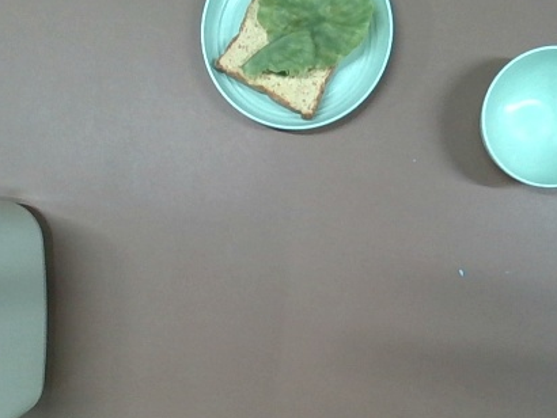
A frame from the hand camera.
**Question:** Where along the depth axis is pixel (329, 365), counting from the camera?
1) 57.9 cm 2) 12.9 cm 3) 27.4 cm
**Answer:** 1

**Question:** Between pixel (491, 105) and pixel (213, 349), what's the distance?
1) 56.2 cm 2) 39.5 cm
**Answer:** 2

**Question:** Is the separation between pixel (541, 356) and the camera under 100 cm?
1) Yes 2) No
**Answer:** 1

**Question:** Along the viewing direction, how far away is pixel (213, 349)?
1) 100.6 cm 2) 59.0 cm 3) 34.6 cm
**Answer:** 2

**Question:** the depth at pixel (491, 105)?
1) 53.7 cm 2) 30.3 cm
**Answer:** 1

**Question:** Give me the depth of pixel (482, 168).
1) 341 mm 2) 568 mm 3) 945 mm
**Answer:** 2

